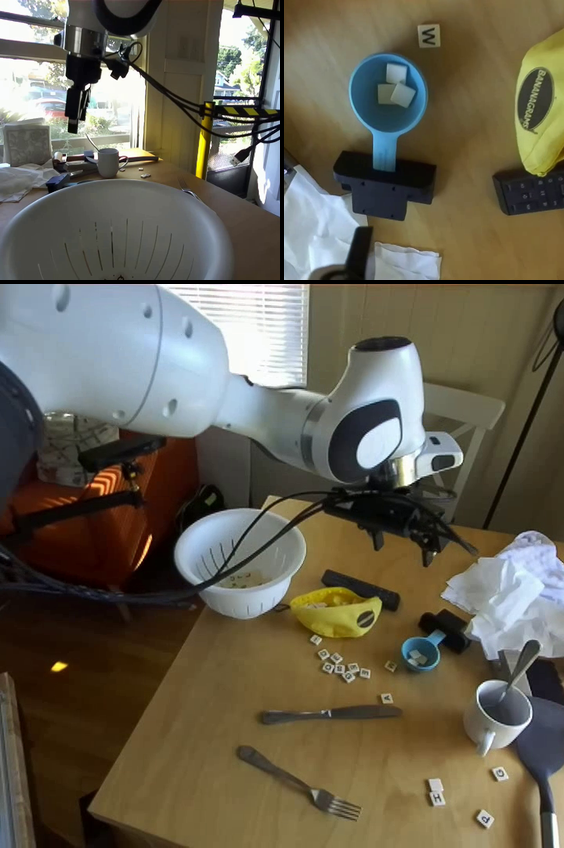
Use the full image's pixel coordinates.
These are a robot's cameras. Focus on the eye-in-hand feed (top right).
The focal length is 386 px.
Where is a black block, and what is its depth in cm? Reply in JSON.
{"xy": [384, 189], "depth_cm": 36.8}
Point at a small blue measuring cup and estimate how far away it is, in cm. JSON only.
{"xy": [388, 119], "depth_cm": 35.6}
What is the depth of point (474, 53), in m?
0.339
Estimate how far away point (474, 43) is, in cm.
33.5
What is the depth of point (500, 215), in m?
0.415
